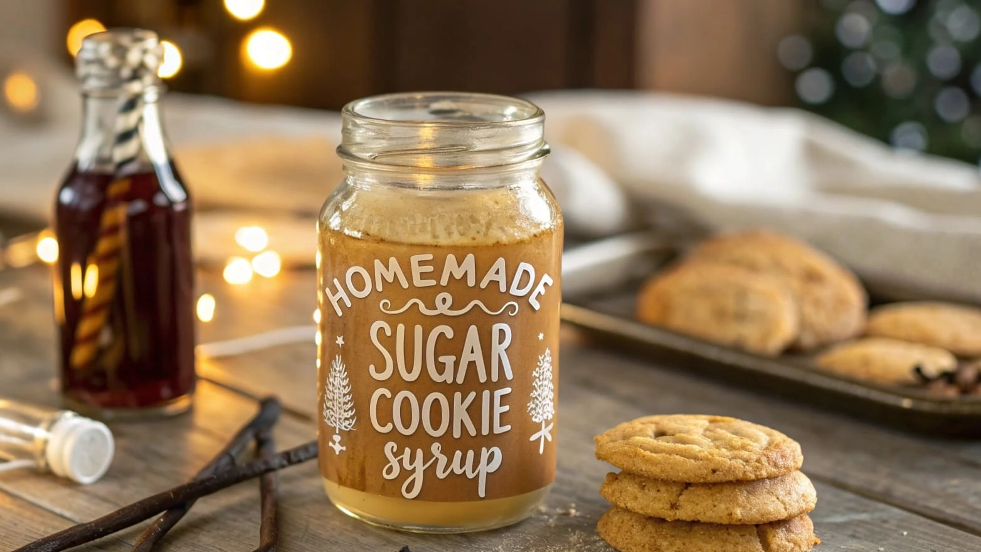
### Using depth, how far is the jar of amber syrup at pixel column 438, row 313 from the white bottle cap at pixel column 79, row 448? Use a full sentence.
Measured point to point, the jar of amber syrup at pixel column 438, row 313 and the white bottle cap at pixel column 79, row 448 are 13.7 cm apart.

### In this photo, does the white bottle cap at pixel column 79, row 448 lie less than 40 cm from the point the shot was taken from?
nope

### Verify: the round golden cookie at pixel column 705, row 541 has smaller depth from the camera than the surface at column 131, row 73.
yep

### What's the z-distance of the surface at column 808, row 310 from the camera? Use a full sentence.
The camera depth at the surface at column 808, row 310 is 74.2 cm.

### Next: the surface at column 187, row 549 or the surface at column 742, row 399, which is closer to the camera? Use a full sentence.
Between the surface at column 187, row 549 and the surface at column 742, row 399, the one that comes first in depth is the surface at column 187, row 549.

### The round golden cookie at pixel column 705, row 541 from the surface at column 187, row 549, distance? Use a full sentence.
The 3D distance between the round golden cookie at pixel column 705, row 541 and the surface at column 187, row 549 comes to 15.3 cm.

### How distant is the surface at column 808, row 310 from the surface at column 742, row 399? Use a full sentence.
The real-world distance between the surface at column 742, row 399 and the surface at column 808, row 310 is approximately 7.9 cm.

